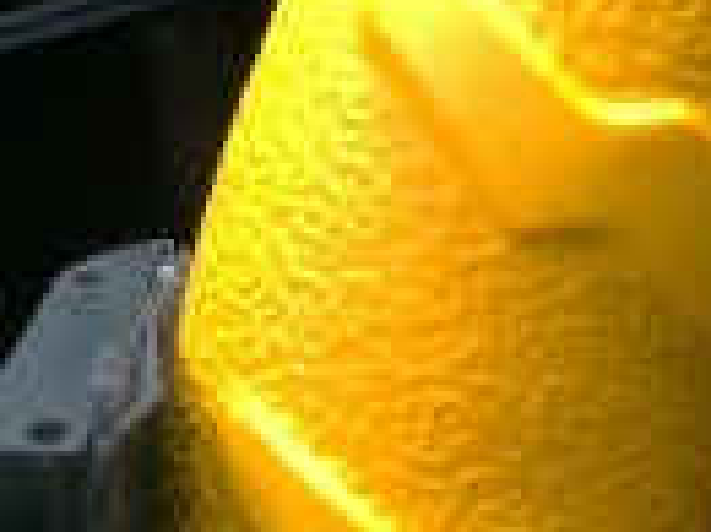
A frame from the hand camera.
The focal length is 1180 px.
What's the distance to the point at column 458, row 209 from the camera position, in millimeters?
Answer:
About 70 millimeters
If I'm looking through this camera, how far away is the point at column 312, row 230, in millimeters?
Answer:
About 74 millimeters
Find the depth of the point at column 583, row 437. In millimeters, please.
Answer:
About 73 millimeters
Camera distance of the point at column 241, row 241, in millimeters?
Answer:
About 79 millimeters
